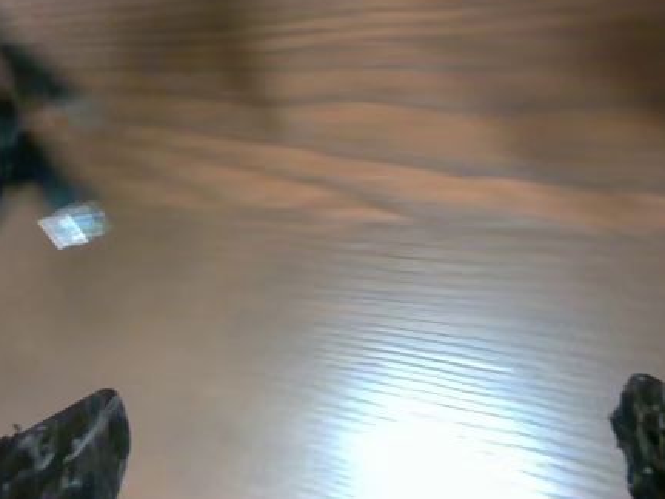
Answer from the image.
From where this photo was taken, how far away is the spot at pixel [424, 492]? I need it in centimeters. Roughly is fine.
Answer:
roughly 22 cm
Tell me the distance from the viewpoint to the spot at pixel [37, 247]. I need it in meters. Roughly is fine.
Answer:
roughly 0.33 m
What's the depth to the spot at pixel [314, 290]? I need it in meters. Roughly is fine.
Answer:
roughly 0.24 m
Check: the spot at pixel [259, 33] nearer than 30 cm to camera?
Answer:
yes
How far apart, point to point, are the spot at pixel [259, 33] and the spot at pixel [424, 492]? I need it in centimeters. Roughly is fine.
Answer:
roughly 23 cm
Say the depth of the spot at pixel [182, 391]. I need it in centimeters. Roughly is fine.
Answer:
roughly 28 cm
